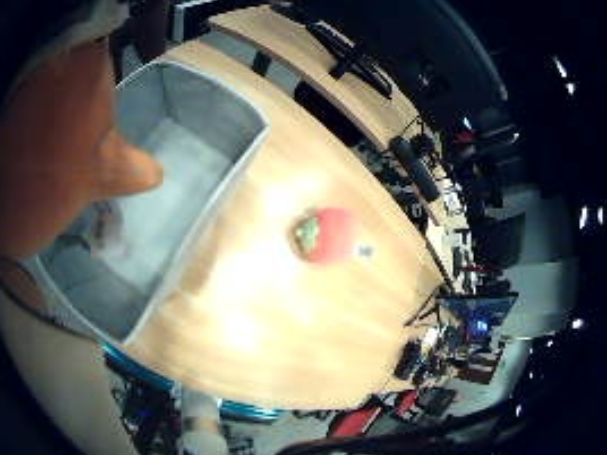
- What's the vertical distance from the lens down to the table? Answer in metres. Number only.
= 0.345
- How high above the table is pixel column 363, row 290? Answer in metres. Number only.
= 0.000
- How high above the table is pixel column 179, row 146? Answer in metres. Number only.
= 0.016
